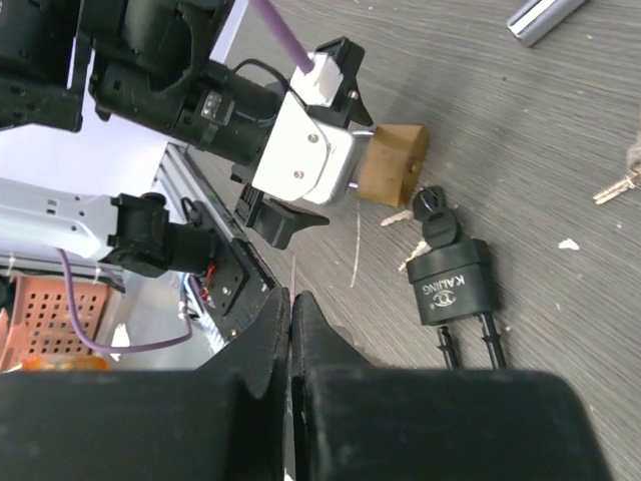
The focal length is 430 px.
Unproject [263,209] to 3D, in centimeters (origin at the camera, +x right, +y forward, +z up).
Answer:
(-4.2, 32.2, 2.3)

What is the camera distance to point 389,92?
398mm

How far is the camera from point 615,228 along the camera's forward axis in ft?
0.816

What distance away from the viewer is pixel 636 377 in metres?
0.230

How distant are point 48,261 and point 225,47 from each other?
1.650ft

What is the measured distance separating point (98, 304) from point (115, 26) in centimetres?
81.5

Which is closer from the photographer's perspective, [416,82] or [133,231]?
[416,82]

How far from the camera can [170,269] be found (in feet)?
1.771

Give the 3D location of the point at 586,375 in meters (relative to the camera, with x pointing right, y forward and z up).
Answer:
(0.148, 0.246, -0.075)

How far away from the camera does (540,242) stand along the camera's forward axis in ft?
0.911

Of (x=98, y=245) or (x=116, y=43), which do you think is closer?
(x=116, y=43)

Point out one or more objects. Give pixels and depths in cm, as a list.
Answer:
- key (429,205): 33.3 cm
- brass padlock (393,161): 35.5 cm

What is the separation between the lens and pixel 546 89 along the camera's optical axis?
291 mm

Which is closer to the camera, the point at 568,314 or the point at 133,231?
the point at 568,314

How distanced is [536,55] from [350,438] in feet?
1.103

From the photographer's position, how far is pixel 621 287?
242 millimetres

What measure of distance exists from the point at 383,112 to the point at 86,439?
399mm

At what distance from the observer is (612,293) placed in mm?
244
